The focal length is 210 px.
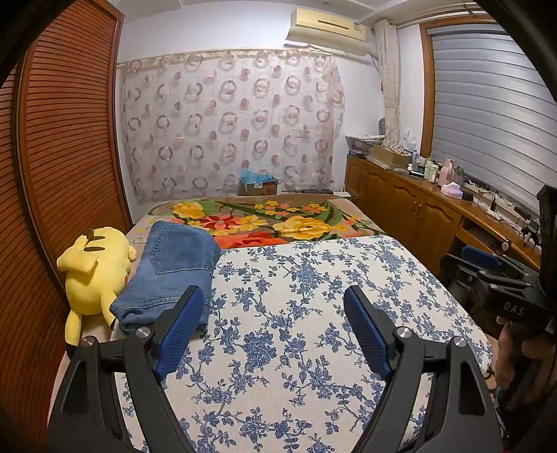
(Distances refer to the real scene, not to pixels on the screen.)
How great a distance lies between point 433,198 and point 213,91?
77.32 inches

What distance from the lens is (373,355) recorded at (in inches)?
2.75

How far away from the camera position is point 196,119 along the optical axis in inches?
65.03

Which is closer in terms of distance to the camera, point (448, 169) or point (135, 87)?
point (448, 169)

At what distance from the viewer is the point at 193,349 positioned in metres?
0.260

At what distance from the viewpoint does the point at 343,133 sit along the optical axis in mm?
1978

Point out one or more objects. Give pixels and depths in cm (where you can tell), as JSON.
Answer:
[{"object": "bed", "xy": [432, 281], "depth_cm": 37.1}, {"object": "brown slatted wardrobe", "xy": [62, 146]}, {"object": "bright floral blanket", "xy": [264, 223], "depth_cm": 106.6}, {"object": "blue-flowered white sheet", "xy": [295, 313], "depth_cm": 32.7}, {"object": "yellow plush toy", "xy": [93, 271], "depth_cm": 44.9}]

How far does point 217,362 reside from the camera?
24.6 cm

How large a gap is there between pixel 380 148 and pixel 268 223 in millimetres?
1359

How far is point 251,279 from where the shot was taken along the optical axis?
39.5 centimetres

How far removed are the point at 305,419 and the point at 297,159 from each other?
2105mm

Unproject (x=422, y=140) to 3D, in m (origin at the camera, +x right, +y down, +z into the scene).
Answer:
(1.324, -0.833, 1.439)

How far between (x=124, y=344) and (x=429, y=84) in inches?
88.07

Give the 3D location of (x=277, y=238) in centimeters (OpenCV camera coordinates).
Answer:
(2.1, 1.6, 91.3)

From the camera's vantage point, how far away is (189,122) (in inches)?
64.89

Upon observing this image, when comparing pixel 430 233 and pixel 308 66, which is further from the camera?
pixel 308 66

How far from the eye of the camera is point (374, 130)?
6.571ft
